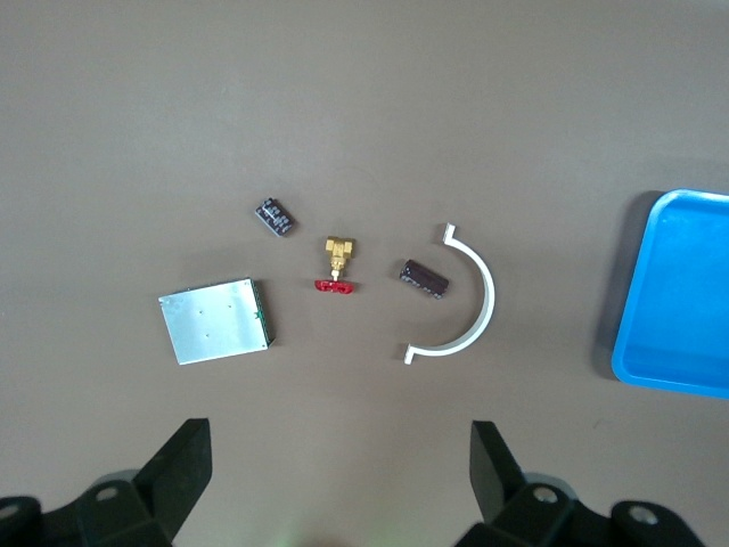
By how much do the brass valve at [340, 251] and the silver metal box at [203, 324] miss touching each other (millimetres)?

Approximately 101 millimeters.

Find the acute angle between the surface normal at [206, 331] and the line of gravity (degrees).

Approximately 1 degree.

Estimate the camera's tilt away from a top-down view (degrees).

Approximately 11 degrees.

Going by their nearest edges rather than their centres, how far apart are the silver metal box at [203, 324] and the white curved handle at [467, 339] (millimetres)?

Approximately 183 millimeters.

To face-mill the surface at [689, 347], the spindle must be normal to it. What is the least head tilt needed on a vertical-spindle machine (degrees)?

Approximately 0 degrees.

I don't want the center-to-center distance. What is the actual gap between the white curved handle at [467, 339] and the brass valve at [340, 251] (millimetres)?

Approximately 112 millimeters.

